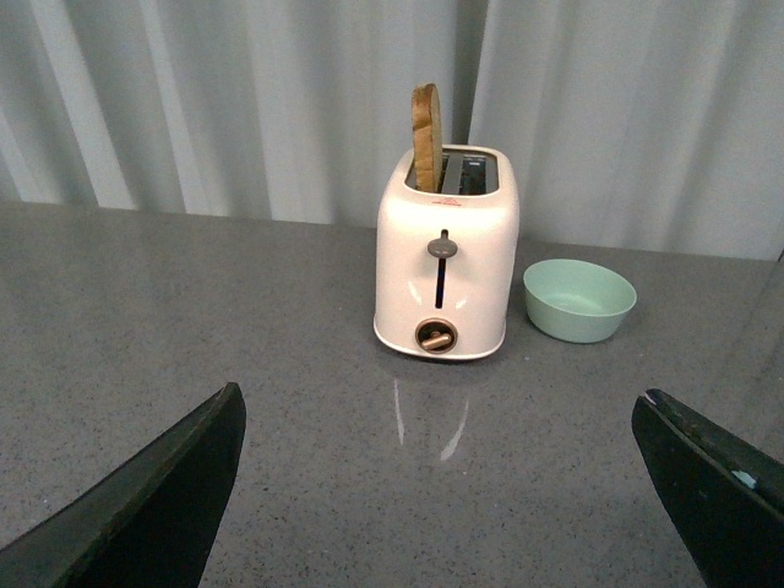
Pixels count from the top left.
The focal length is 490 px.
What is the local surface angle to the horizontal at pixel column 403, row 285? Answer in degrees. 90°
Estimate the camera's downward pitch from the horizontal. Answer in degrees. 30°
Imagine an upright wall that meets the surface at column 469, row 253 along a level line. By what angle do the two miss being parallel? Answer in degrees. 5°
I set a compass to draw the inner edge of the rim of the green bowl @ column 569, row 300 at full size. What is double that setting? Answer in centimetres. 12 centimetres
